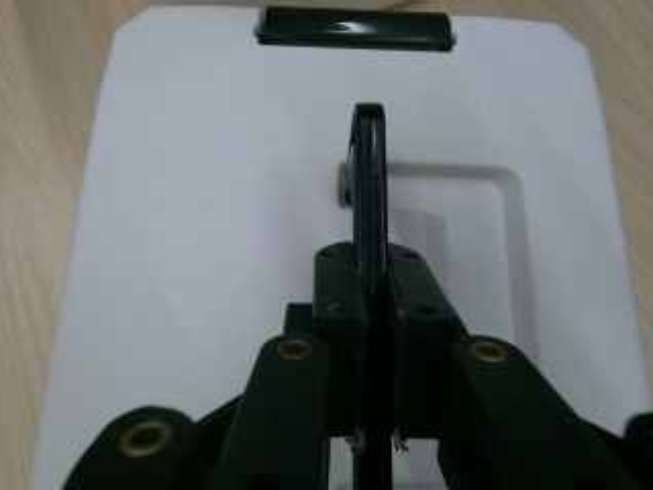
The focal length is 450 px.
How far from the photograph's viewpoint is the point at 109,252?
4.72 inches

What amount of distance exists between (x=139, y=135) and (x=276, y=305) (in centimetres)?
7.0

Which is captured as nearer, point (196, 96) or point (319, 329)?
point (319, 329)

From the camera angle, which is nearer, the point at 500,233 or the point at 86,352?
the point at 86,352

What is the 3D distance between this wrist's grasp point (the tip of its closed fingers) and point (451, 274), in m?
0.03

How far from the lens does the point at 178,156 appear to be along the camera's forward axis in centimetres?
13.4

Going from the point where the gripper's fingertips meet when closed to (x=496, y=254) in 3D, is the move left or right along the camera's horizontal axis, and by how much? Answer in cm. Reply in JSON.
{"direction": "right", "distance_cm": 4.3}

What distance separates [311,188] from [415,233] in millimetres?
34

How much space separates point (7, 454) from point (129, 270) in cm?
11.6

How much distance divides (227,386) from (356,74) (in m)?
0.11

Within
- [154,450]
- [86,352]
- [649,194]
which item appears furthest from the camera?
[649,194]

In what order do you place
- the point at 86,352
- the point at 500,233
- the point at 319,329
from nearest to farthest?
the point at 319,329
the point at 86,352
the point at 500,233

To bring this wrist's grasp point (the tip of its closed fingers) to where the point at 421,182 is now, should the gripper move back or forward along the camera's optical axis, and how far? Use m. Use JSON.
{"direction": "forward", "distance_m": 0.028}

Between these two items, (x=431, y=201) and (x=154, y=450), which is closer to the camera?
(x=154, y=450)

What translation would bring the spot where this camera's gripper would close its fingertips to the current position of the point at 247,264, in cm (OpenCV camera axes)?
(-2.9, -0.1, 0.8)

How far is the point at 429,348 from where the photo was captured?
7.4 cm

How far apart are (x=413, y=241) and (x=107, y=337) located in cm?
8.7

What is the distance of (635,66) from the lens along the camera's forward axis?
24.4 cm

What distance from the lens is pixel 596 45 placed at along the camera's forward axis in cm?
24.7

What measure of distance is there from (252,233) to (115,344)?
0.147ft

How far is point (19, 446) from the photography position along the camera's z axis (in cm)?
17.1

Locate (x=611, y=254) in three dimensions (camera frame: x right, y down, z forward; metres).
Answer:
(0.081, 0.003, 0.126)

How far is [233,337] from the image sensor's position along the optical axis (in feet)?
0.37

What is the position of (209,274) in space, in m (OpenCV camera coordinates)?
(-0.032, 0.008, 0.119)

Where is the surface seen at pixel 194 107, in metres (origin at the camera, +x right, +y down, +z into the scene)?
(-0.042, -0.044, 0.141)

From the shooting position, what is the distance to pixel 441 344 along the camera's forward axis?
0.243 ft

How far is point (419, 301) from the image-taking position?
7.9cm
